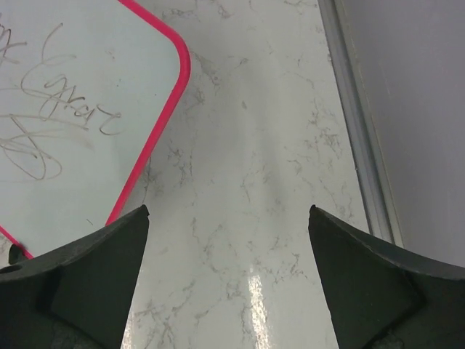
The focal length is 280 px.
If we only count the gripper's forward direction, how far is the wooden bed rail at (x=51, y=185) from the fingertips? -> no wooden bed rail in this image
